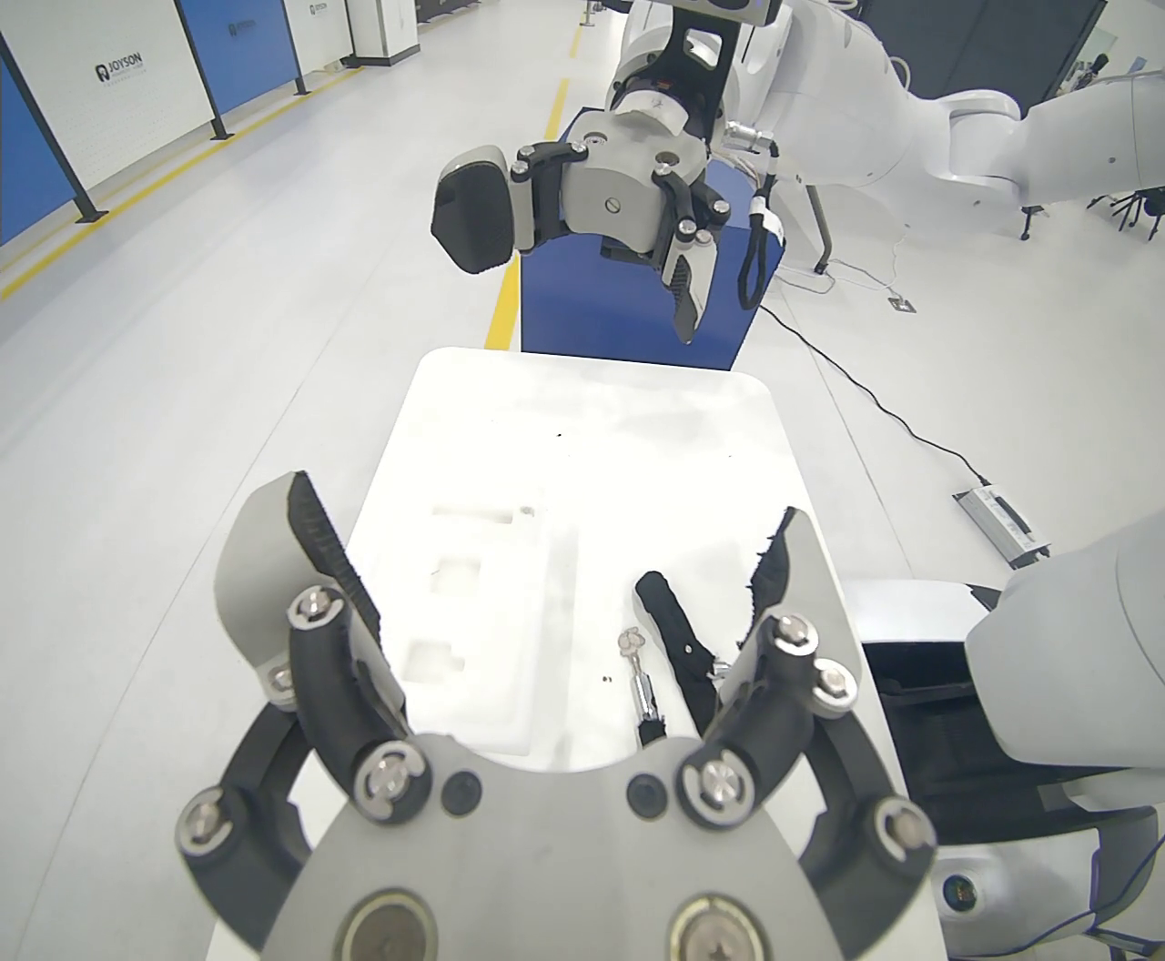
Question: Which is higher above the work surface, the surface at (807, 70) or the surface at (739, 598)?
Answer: the surface at (807, 70)

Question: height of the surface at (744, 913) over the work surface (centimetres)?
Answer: 39.5 cm

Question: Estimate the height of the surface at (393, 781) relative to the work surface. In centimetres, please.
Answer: 39.0 cm

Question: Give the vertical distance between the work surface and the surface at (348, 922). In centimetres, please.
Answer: 39.2 cm

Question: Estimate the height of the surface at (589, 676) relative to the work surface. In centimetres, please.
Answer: 0.0 cm

